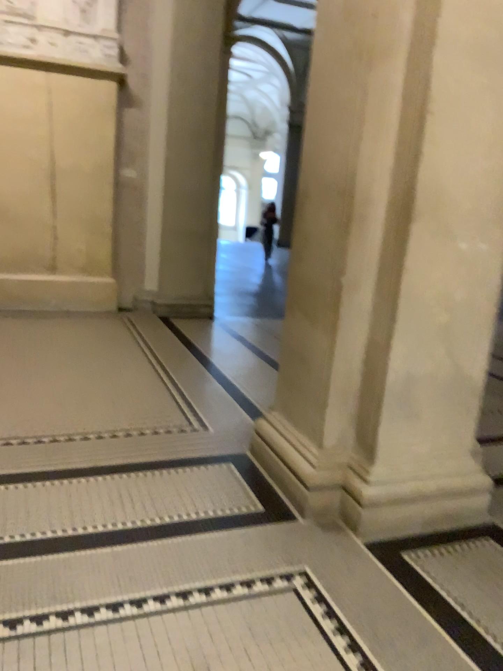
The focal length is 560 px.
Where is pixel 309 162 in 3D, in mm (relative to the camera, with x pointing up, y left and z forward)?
(840, -278, 2775)

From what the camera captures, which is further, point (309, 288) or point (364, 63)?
point (309, 288)

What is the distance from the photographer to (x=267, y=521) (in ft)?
8.26

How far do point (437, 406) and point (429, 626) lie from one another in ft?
3.09

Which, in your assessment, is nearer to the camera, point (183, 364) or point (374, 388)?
point (374, 388)

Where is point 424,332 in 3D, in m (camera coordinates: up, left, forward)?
(0.00, -0.74, 2.44)

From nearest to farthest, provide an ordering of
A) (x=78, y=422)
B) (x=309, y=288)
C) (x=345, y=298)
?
1. (x=345, y=298)
2. (x=309, y=288)
3. (x=78, y=422)

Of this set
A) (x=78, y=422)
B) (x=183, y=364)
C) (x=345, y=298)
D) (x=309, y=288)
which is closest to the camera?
(x=345, y=298)

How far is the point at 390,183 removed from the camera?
2379 mm

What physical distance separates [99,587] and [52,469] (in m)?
0.97

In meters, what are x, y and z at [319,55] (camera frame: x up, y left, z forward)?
(1.29, -0.31, 2.62)

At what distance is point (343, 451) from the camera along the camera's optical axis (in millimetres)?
2652

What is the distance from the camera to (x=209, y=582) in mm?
2074

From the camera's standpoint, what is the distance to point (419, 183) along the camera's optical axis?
2250mm

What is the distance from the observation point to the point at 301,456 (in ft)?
8.77

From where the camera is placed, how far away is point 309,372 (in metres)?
2.71

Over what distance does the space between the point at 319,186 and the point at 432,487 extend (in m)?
1.48

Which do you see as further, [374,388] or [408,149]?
[374,388]

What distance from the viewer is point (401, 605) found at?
6.71ft

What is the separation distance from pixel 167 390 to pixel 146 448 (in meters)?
1.01

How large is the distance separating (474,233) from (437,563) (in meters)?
1.39

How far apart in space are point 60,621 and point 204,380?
8.64 ft

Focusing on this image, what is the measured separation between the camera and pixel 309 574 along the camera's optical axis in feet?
7.12
